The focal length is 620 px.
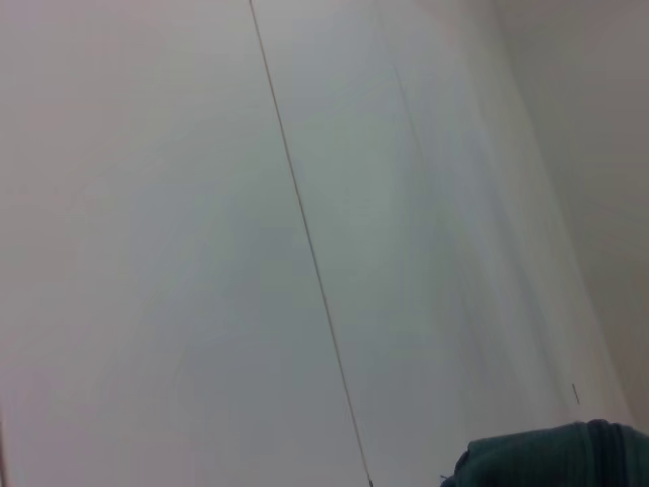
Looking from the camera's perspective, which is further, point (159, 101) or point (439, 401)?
point (439, 401)

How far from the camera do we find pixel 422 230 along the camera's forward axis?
2.957ft

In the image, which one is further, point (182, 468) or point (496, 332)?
point (496, 332)

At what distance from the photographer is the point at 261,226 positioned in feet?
2.088

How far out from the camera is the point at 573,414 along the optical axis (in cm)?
111.6

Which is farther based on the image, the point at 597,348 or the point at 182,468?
the point at 597,348

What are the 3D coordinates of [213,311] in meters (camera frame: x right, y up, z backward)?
(-0.093, -0.059, -0.552)

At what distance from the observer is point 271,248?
63.9cm

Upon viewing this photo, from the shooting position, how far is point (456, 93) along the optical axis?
1194 mm

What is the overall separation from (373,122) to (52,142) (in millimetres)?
512

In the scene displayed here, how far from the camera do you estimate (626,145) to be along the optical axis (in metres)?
1.410

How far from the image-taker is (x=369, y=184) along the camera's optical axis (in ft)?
2.727

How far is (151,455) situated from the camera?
466 mm

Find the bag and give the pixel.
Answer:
[558, 457]

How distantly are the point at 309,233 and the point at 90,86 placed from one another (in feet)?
0.907

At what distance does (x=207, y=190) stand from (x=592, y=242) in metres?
1.134

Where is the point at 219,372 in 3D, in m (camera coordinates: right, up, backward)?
(-0.085, -0.110, -0.537)

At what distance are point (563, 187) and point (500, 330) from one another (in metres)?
0.638
